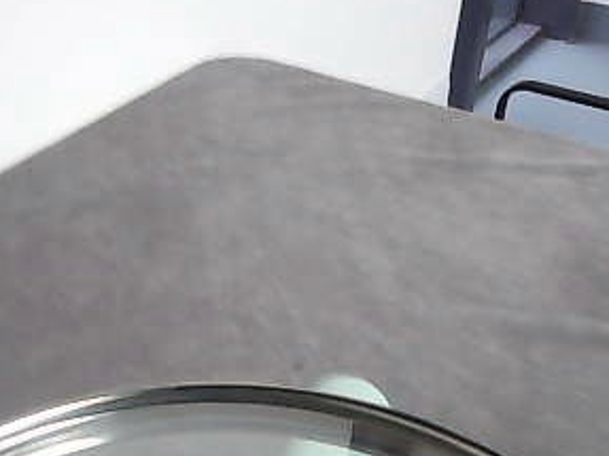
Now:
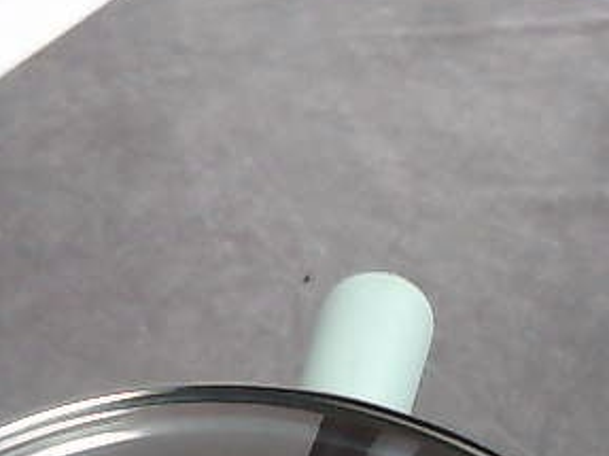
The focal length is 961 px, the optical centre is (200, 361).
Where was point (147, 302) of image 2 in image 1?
[156, 369]
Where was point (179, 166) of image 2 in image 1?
[197, 251]
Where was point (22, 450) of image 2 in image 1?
moved
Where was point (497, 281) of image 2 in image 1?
[463, 389]
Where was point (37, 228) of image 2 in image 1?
[66, 290]
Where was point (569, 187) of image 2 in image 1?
[537, 315]
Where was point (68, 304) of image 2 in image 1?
[87, 363]
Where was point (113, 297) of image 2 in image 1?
[127, 362]
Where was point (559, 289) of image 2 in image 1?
[515, 404]
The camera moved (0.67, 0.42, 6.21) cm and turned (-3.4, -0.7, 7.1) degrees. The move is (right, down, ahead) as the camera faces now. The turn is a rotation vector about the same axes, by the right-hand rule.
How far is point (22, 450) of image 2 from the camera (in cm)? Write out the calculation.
In image 1: it moved, so can't triangulate
Depth by eye ≈ 19.5 cm
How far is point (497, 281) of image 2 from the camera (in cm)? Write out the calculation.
In image 1: (463, 389)
Lens distortion: small
With the camera's turn undone = (463, 389) rotated by (3.4, 0.7, -7.1) degrees = (474, 298)
Disparity in x = 474 - 497 = -23 px
Pixels from centre = 474 - 200 = 274 px
Depth = (focal length · move right - pixels from centre · move ahead) / disparity = (961 · 0.67 - 274 · 6.21) / (-23) = (643.87 - 1701.54) / (-23) = -1057.67 / (-23) = 46.0 cm
